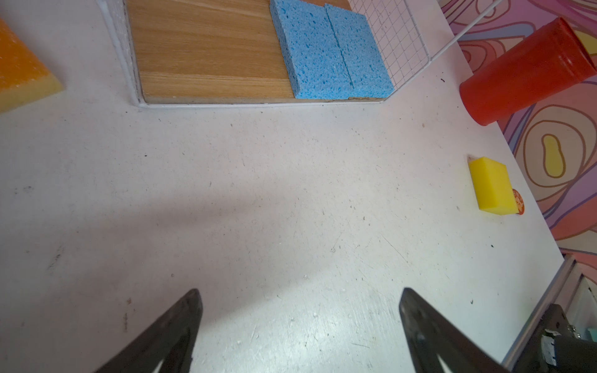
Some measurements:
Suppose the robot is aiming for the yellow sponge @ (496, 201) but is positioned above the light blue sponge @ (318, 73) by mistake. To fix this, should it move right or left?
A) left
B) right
B
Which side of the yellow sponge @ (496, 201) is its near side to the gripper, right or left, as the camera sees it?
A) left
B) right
A
